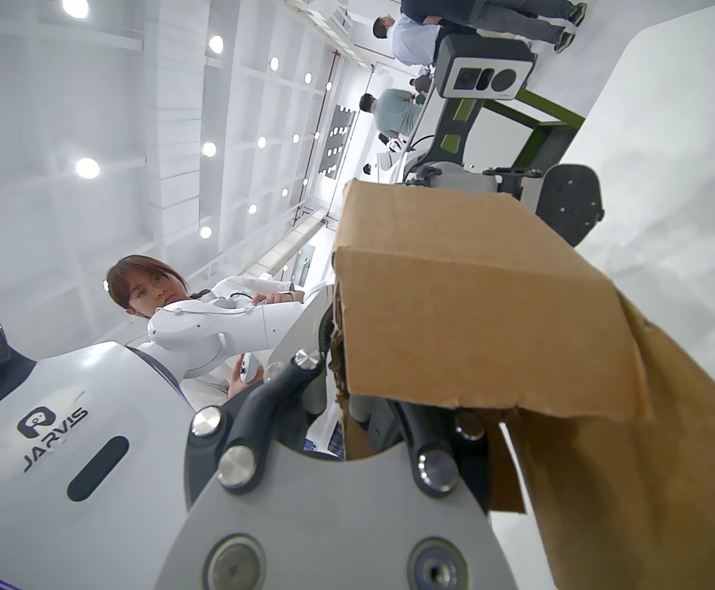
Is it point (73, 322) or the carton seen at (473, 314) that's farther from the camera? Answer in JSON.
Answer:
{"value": "point (73, 322)"}
